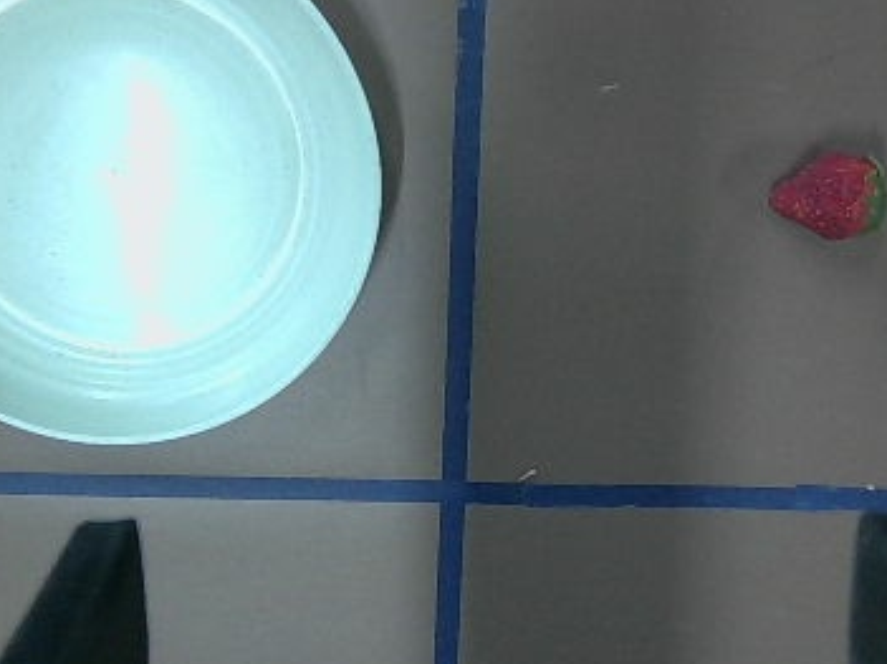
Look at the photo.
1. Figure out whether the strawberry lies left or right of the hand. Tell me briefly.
Easy: right.
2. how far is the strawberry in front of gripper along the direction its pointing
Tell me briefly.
I'd say 26.2 cm.
